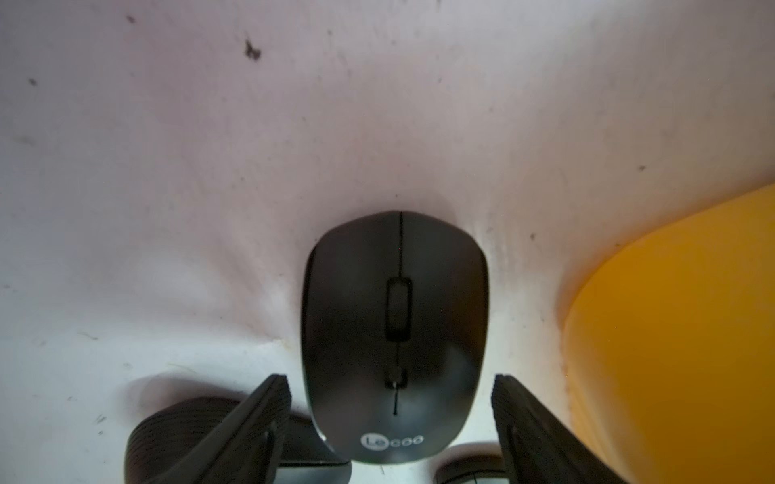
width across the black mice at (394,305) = 56 millimetres
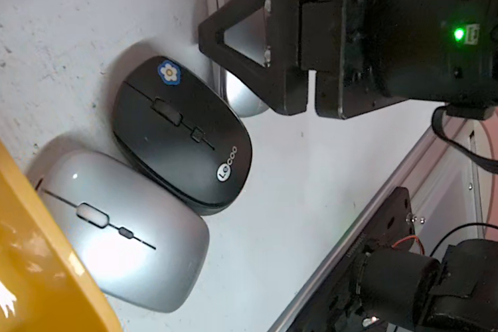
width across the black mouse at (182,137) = 54 millimetres
